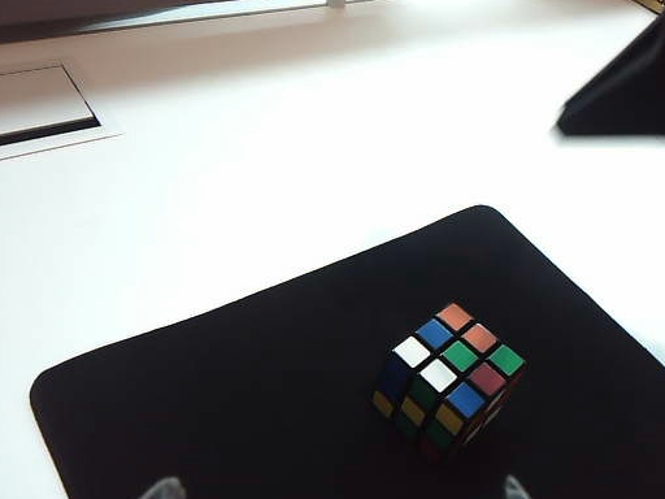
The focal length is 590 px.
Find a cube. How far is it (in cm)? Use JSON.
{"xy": [447, 380], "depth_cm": 31.1}
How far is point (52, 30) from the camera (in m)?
0.544
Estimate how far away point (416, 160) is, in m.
0.534
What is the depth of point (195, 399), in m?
0.335
